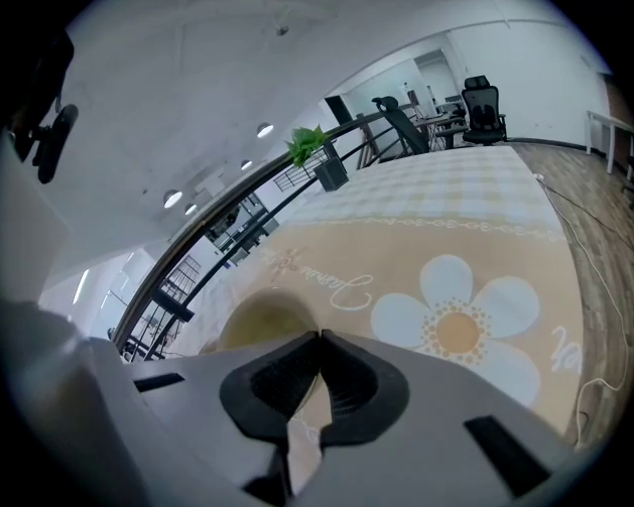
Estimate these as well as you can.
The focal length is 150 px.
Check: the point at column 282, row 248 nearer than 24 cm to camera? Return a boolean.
False
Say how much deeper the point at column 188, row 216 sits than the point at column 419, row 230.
Approximately 487.5 cm
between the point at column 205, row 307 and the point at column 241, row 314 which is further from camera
The point at column 205, row 307
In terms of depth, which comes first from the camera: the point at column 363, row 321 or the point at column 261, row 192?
The point at column 363, row 321
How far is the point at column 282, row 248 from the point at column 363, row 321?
Approximately 34.0 cm
